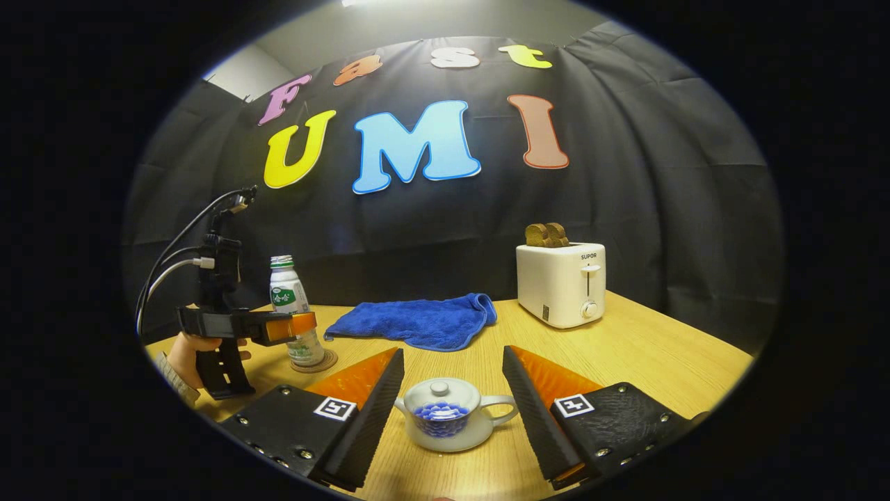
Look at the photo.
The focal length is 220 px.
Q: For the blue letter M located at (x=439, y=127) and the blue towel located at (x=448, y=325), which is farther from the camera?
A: The blue letter M
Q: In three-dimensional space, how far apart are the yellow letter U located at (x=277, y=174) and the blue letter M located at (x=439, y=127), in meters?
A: About 0.586m
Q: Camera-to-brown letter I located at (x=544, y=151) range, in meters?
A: About 0.563m
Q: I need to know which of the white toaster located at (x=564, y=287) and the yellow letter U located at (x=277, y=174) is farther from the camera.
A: The yellow letter U
